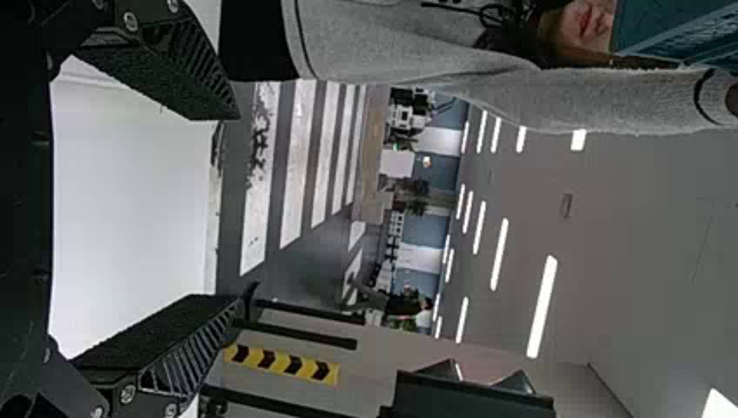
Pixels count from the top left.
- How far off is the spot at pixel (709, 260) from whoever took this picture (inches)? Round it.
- 79 in.
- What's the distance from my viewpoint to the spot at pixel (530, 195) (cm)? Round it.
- 532 cm.
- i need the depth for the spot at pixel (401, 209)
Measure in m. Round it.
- 15.29 m.
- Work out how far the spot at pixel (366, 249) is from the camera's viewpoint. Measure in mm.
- 9805 mm.
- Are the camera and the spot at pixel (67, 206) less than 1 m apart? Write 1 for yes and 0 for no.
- 1
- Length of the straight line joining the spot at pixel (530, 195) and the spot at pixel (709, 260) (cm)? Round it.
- 339 cm.
